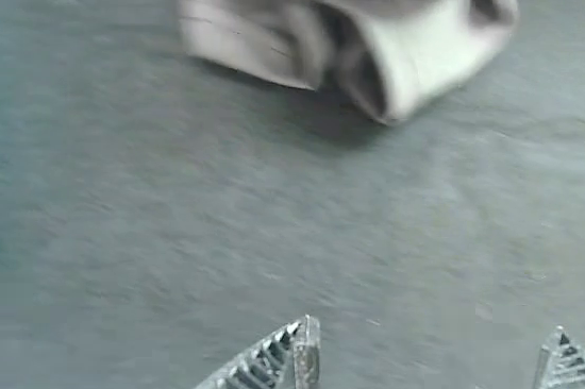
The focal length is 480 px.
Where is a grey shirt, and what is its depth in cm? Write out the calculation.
Pixel: (349, 44)
Opposite edges: (212, 62), (488, 62)
Apparent span = 488 - 212 = 276 px
Real span ≈ 11.2 cm
Depth = focal length * real span / apparent span = 480 * 11.2 / 276 = 19.5 cm
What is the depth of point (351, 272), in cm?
16.5
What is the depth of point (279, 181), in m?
0.166
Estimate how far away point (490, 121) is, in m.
0.195
